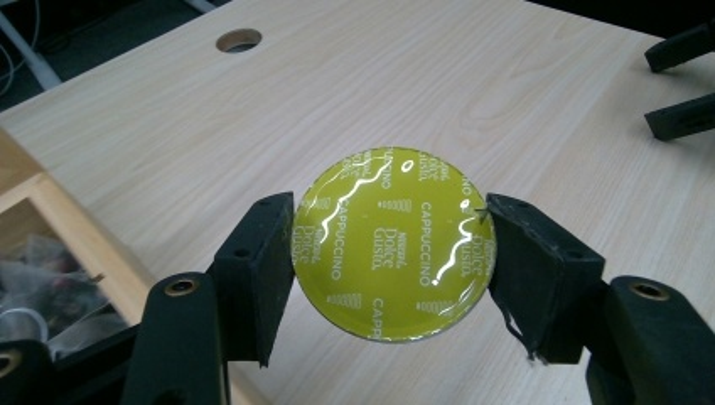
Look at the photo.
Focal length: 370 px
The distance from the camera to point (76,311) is 15.6 cm.
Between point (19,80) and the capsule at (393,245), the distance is 213.0 cm.
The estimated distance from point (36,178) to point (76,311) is 7.3 cm.
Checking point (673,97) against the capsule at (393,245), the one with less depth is the capsule at (393,245).
